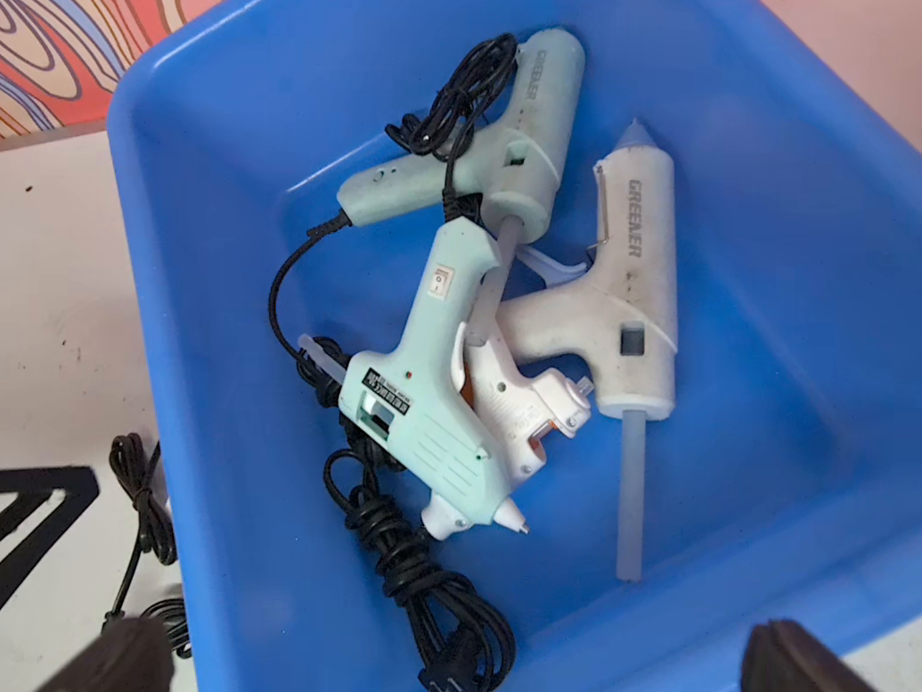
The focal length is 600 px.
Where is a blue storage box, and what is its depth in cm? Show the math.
Position in the image: (914, 328)
Edge pixels: (174, 511), (888, 126)
Apparent size = √((888 - 174)² + (511 - 126)²) = 811 px
Actual size ≈ 30.9 cm
Depth = focal length · actual size / apparent size = 600 · 30.9 / 811 = 22.9 cm
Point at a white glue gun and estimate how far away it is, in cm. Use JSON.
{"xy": [605, 317], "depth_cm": 31.2}
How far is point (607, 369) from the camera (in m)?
0.304
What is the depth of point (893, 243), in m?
0.219
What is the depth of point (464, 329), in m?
0.299
